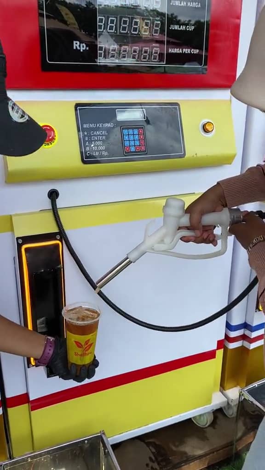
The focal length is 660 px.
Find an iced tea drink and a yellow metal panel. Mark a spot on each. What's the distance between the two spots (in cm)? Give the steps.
Iced tea drink: at (81, 332), depth ~ 138.0 cm
Yellow metal panel: at (71, 154), depth ~ 140.3 cm
Difference in the image plane ~ 37.7 cm
Depth difference = 140.3 - 138.0 = 2.3 cm
Total distance = sqrt(difference in the image plane**2 + depth difference**2) = sqrt(37.7**2 + 2.3**2) = 37.8 cm
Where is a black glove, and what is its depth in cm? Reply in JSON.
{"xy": [63, 366], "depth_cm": 145.7}
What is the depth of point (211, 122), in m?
1.530
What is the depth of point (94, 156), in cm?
142.6
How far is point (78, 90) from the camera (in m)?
1.413
